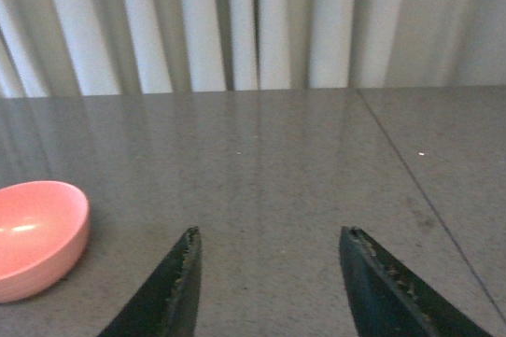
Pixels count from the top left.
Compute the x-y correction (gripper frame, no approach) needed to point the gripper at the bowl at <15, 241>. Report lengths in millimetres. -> 218mm to the left, 188mm down
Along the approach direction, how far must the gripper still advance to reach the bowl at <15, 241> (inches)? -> about 7.6in
